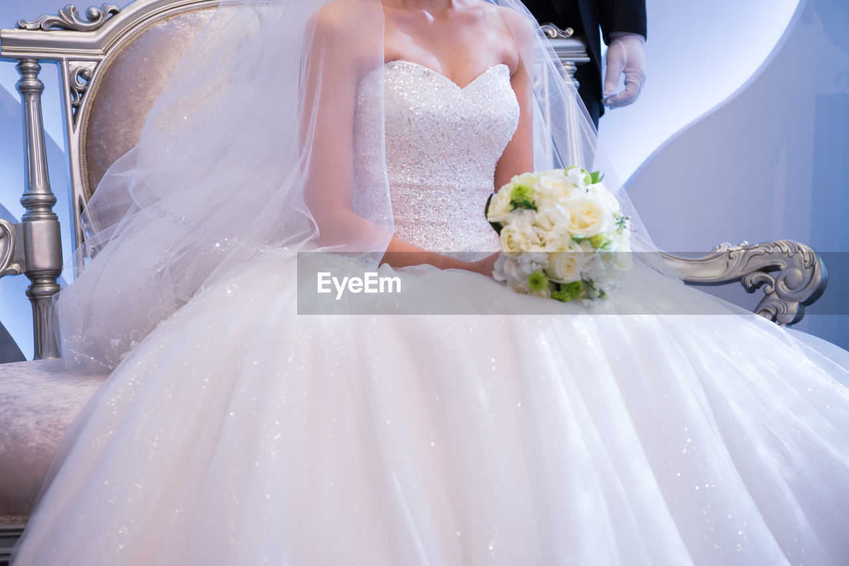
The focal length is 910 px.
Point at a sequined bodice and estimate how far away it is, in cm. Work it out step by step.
Location: (436, 150)
Opposite edges: (417, 63), (454, 250)
Apparent size = √((454 − 417)² + (250 − 63)²) = 191 px
True size ≈ 35.4 cm
Depth = focal length × true size ÷ apparent size = 910 × 35.4 ÷ 191 = 168.7 cm
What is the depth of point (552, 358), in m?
1.274
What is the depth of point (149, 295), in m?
1.546
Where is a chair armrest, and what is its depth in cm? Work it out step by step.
Location: (763, 272)
Opposite edges: (660, 254), (825, 284)
Apparent size = √((825 − 660)² + (284 − 254)²) = 168 px
True size ≈ 32.5 cm
Depth = focal length × true size ÷ apparent size = 910 × 32.5 ÷ 168 = 176.0 cm
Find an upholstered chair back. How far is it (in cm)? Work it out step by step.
Location: (130, 91)
Opposite edges: (83, 193), (184, 11)
Apparent size = √((184 − 83)² + (193 − 11)²) = 208 px
True size ≈ 44.2 cm
Depth = focal length × true size ÷ apparent size = 910 × 44.2 ÷ 208 = 193.4 cm
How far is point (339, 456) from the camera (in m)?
1.193
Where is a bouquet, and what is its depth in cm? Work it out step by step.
Location: (560, 235)
Opposite edges: (493, 194), (623, 272)
Apparent size = √((623 − 493)² + (272 − 194)²) = 152 px
True size ≈ 22.1 cm
Depth = focal length × true size ÷ apparent size = 910 × 22.1 ÷ 152 = 132.3 cm
